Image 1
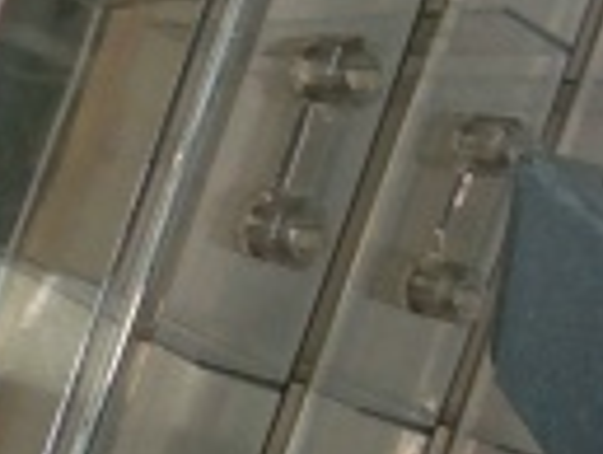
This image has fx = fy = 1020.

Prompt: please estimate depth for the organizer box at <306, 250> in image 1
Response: 16.4 cm

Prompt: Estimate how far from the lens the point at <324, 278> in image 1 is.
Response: 16.7 cm

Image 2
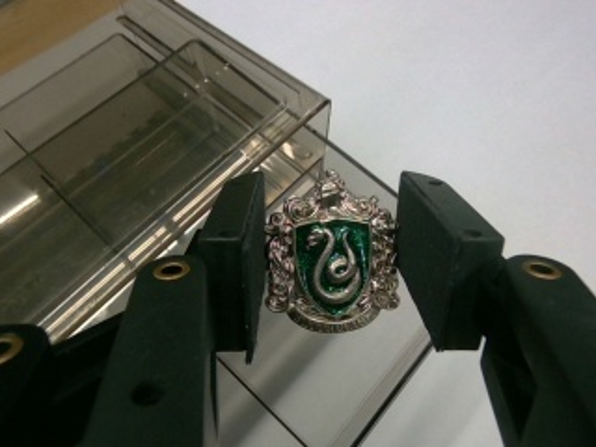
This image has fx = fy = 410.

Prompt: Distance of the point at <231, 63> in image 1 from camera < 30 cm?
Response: yes

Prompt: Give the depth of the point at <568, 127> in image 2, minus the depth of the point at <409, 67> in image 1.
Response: 9.1 cm

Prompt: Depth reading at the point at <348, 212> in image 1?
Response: 16.8 cm

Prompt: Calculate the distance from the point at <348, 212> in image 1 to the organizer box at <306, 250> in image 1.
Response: 1.0 cm

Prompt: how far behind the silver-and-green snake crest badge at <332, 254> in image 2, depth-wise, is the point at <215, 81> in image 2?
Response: 8.1 cm

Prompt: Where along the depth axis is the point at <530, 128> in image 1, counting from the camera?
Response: 18.8 cm

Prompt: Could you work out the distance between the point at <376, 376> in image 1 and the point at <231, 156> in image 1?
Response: 4.8 cm

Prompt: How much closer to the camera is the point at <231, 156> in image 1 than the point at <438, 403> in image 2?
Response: 3.6 cm

